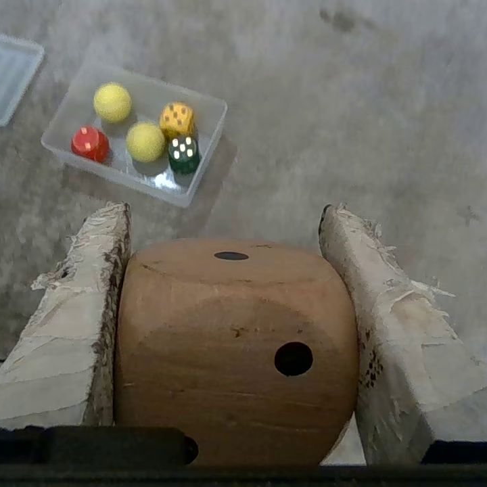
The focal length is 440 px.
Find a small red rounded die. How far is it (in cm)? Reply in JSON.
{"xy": [90, 144], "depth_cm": 72.5}
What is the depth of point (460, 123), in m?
0.736
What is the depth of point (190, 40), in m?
0.833
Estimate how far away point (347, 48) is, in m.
0.797
